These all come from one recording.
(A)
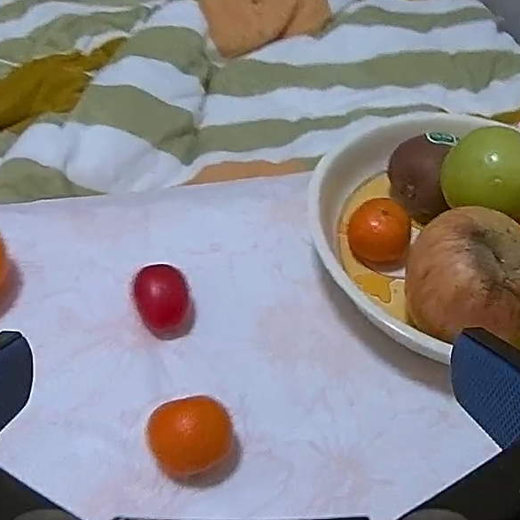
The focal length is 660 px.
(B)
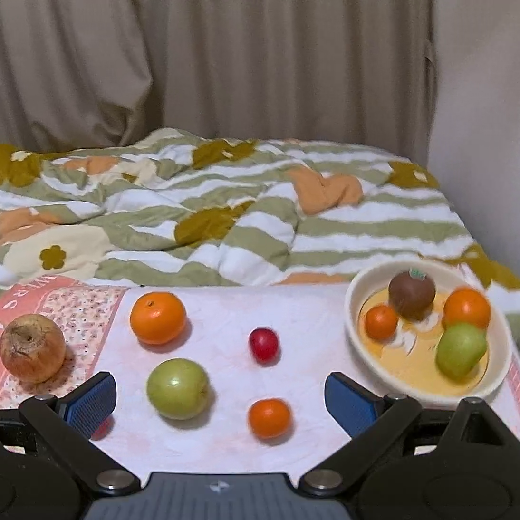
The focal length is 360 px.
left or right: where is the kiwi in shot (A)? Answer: right
